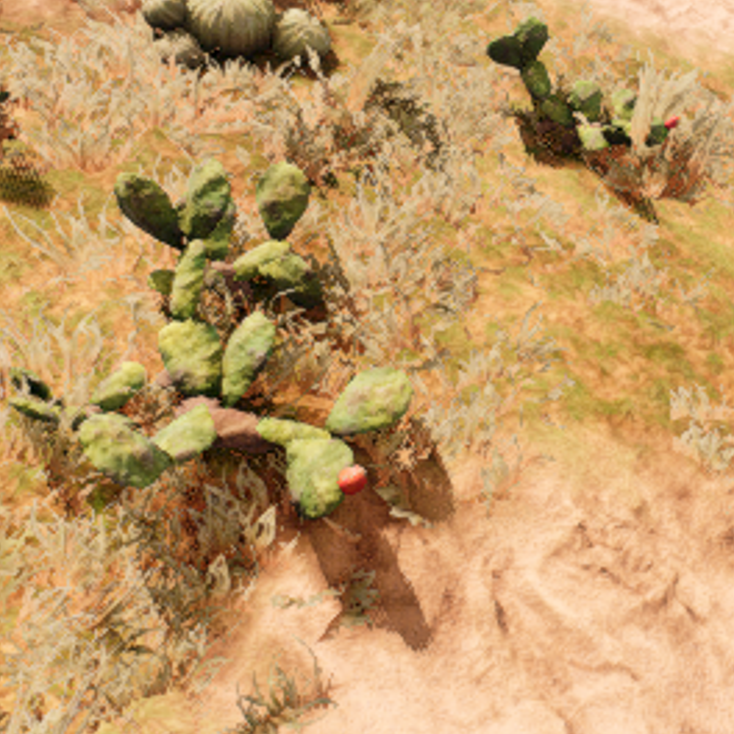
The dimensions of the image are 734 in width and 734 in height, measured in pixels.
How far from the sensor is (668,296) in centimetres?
273

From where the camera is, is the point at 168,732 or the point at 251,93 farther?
the point at 251,93

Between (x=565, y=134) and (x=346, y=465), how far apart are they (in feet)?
6.80

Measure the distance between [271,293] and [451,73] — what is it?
5.34 ft

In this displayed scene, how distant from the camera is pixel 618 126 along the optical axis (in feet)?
11.1

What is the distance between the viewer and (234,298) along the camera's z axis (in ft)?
8.04

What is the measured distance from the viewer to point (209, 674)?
181 cm

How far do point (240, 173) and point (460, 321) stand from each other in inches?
36.5

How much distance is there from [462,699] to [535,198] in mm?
1813

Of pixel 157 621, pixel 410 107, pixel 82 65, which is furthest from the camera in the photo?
pixel 410 107

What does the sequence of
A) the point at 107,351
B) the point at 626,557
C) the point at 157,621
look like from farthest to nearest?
1. the point at 107,351
2. the point at 626,557
3. the point at 157,621

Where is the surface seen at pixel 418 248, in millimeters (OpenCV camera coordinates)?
(163, -363, 2691)

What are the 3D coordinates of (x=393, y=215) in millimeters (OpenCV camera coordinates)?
(87, -461, 2672)

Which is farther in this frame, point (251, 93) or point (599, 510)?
point (251, 93)

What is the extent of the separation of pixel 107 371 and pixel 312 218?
72 centimetres

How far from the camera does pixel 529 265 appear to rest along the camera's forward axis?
2822 mm

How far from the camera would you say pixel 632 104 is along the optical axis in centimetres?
347

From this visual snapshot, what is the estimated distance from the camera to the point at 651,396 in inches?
96.0

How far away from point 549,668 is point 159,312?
128 centimetres

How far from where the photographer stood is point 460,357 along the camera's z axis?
2.45 m

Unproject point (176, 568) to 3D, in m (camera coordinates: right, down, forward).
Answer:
(-0.32, 0.34, 1.84)

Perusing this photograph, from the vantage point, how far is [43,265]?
2515 mm

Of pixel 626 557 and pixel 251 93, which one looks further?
pixel 251 93
